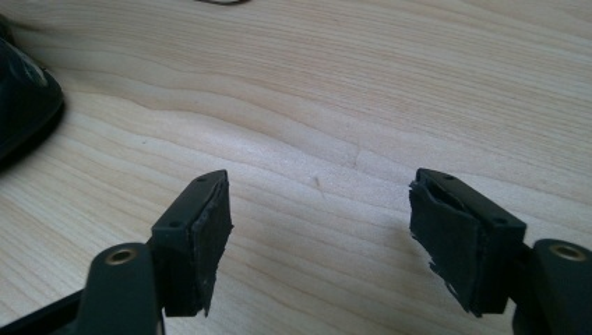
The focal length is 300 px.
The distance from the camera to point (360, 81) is 14.7 centimeters.
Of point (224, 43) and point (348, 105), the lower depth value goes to point (348, 105).
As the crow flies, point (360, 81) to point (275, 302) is 10.5 centimeters.
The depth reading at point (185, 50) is 17.3 centimeters.
